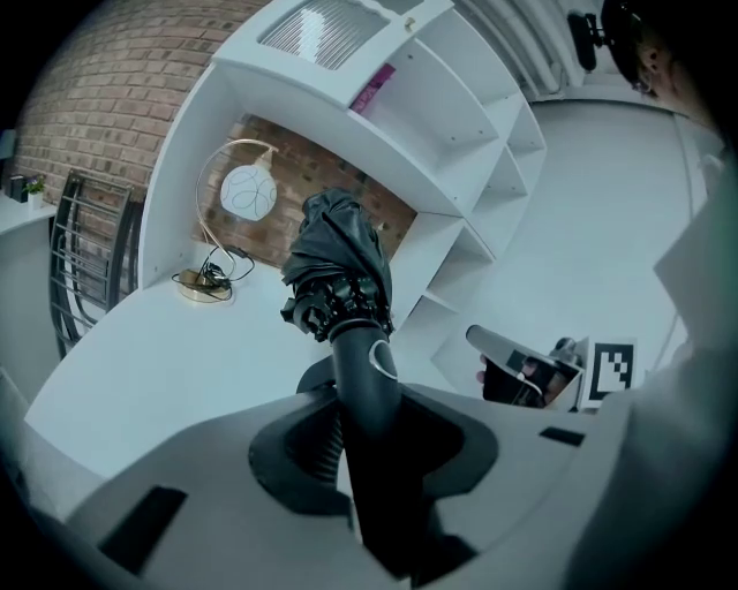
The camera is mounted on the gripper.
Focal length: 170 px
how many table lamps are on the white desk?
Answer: There is one lamp on the desk.
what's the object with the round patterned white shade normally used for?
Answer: lighting up a room or desk
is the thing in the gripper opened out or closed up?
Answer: closed up
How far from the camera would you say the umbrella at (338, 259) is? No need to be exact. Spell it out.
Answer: Eleven centimetres
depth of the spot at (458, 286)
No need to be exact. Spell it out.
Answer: Seventy-one centimetres
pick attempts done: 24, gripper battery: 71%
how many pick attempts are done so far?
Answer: 24 pick attempts are done.
